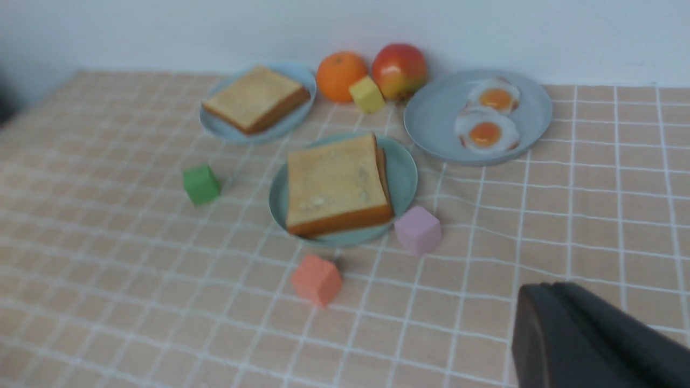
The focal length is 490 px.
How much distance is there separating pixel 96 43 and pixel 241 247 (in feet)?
1.955

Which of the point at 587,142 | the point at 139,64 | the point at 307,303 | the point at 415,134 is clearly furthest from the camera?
the point at 139,64

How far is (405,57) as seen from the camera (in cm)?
66.6

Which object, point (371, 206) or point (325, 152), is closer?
point (371, 206)

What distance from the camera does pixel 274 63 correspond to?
81.1 centimetres

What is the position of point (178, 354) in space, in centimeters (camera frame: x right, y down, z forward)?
(-18.4, 15.8, 51.0)

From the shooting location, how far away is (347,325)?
19.33 inches

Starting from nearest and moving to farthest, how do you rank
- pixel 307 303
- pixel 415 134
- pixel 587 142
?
pixel 307 303 < pixel 587 142 < pixel 415 134

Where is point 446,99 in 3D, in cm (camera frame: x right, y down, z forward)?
(12.8, -14.5, 68.9)

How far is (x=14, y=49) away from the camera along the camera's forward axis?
1.012m

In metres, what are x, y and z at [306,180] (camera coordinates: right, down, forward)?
(-0.058, -0.027, 0.581)

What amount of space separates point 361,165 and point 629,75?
1.224 ft

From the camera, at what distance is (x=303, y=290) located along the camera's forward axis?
503 mm

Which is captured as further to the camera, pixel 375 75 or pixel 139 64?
pixel 139 64

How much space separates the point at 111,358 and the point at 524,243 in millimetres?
454

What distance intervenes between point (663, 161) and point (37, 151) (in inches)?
36.65

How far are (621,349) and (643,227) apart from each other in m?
0.475

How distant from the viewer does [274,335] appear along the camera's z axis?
1.644 feet

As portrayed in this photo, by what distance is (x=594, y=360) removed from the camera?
85 mm

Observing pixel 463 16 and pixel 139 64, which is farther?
pixel 139 64

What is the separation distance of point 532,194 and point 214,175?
402 millimetres

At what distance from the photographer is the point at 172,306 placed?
554 mm

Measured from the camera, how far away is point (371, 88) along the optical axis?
2.252ft
